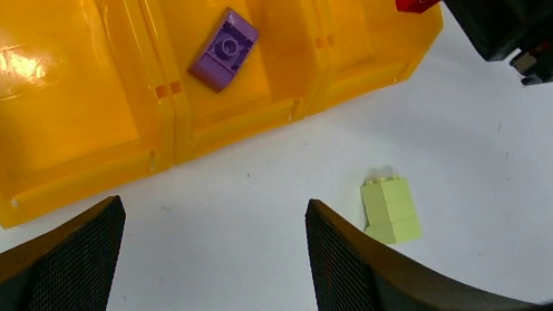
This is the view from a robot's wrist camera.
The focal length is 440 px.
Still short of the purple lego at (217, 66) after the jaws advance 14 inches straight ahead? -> No.
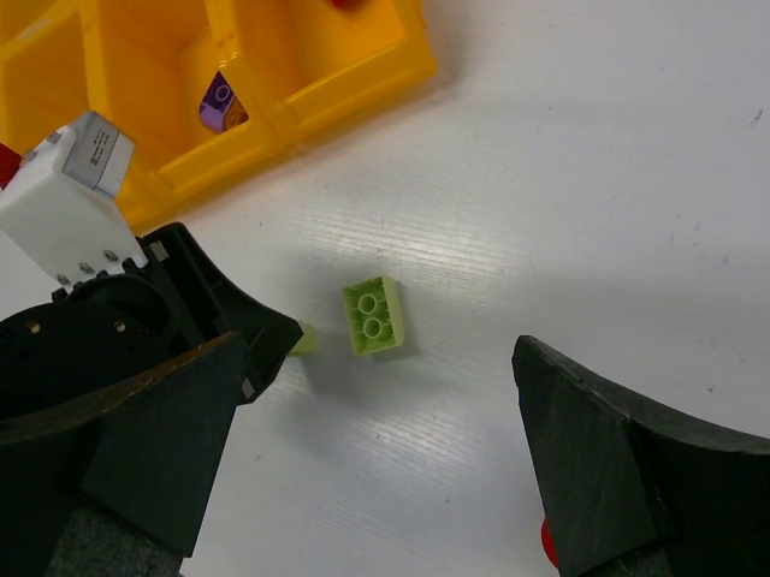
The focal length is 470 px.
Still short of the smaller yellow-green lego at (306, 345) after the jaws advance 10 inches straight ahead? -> No.
